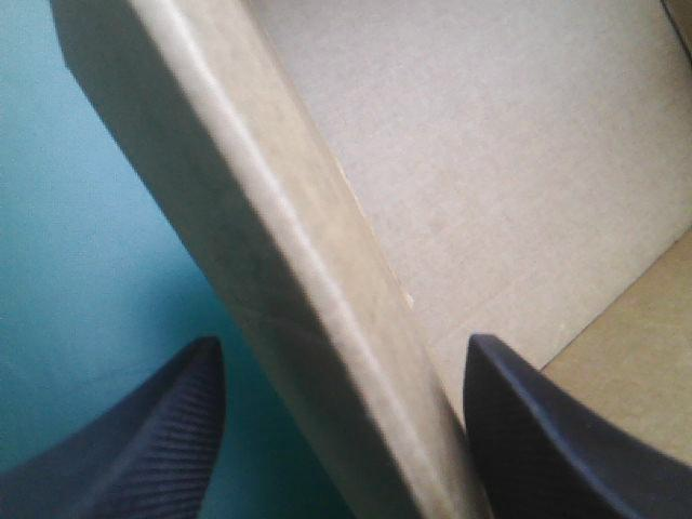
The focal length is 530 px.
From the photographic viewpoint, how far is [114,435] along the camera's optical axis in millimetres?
78

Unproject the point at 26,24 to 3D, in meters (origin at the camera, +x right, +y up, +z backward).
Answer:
(-0.186, 0.123, -0.319)

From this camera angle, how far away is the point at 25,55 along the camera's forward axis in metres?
0.31

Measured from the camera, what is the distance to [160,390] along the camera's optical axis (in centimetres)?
9.1

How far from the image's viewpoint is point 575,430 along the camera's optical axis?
7.9 cm

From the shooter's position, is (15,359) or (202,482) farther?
(15,359)

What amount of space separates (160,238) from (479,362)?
241mm

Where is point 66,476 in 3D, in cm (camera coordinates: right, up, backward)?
(-3.4, -3.0, -6.7)

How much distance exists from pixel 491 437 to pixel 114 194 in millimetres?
266

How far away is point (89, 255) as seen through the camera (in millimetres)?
293

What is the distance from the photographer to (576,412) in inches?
3.30

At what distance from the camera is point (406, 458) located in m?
0.09

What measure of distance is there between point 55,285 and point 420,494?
10.08 inches

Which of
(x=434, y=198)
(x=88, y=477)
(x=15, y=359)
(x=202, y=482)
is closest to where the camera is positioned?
(x=88, y=477)

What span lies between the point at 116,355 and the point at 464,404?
0.22m

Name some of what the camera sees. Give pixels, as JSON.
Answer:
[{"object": "wall", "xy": [293, 282]}]

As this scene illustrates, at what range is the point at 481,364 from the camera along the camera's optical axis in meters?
0.11

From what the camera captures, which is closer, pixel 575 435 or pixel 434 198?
pixel 575 435
